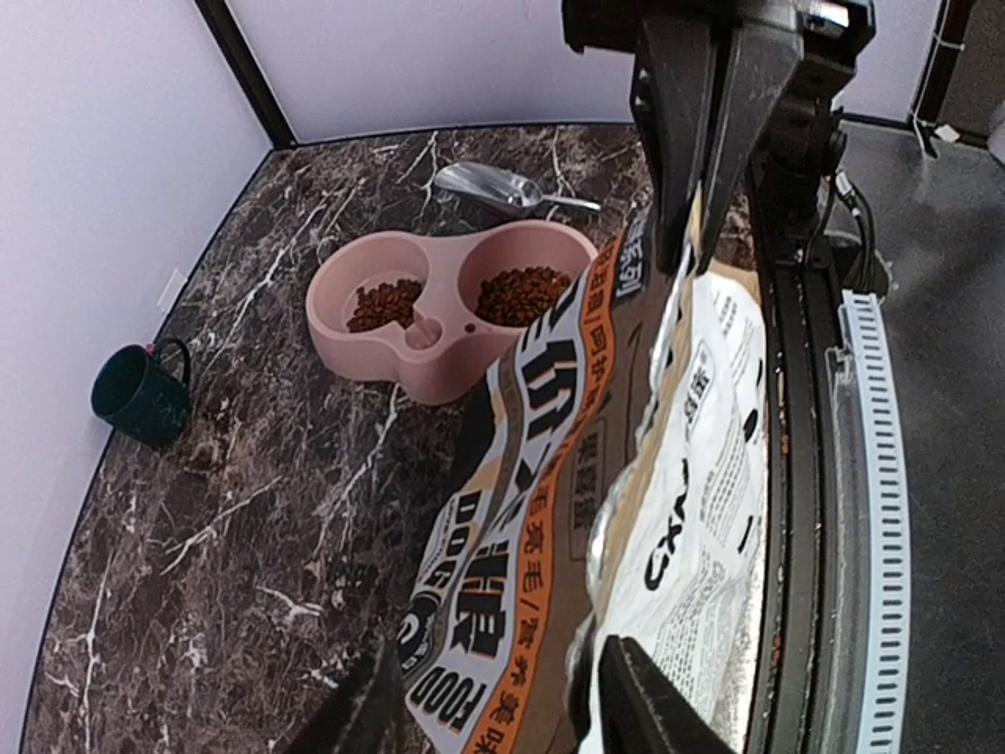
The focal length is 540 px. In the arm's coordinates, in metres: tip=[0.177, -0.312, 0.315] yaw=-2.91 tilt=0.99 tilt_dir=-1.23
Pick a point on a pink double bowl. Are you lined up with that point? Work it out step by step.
Pink double bowl: at (432, 354)
Spot straight below the gripper: (533, 670)
Offset right in the picture ≈ -0.097 m
Offset up in the picture ≈ 0.253 m
Picture right, in the arm's axes = (cos(yaw), sin(yaw)) = (cos(-2.91), sin(-2.91)) = (-0.973, -0.230)
Picture up, in the arm's axes = (-sin(yaw), cos(yaw)) = (0.230, -0.973)
Move = offset right × picture right + offset up × picture up = -0.097 × (-0.973, -0.230) + 0.253 × (0.230, -0.973) = (0.153, -0.224) m
New position = tip + move = (0.177, -0.312) + (0.153, -0.224) = (0.330, -0.536) m
Distance to move = √(0.153² + (-0.224)²) = 0.271 m
Lined up (within 0.02 m)? 0.271 ≥ 0.02, so no
